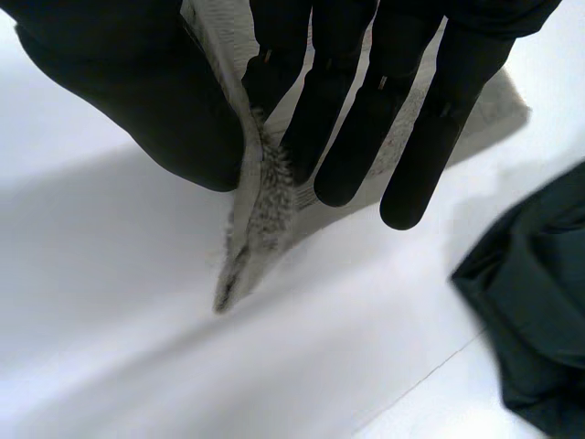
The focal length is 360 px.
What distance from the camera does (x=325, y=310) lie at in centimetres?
23.5

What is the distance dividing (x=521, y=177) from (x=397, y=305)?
0.582ft

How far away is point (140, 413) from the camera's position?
7.43 inches

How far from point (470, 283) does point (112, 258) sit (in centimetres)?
24.6

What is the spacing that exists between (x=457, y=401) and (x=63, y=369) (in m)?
0.263

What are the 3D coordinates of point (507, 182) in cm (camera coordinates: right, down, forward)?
(19.1, -3.0, 31.3)

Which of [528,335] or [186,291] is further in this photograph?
[528,335]

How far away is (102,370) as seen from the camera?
18.6cm

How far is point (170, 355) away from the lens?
0.199 meters

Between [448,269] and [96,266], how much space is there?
24.1 centimetres

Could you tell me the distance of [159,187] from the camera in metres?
0.205

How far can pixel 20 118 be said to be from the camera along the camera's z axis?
182mm

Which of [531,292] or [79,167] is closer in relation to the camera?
[79,167]

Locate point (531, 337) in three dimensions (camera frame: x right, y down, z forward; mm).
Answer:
(178, 88, 262)

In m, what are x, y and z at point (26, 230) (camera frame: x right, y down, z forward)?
(-0.133, 0.007, 0.180)

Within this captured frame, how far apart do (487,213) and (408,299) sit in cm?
10.9

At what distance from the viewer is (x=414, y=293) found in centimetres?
26.2

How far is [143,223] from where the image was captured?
0.658ft

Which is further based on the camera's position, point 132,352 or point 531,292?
point 531,292

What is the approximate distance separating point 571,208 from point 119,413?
1.271ft

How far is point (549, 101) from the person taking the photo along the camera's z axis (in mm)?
353
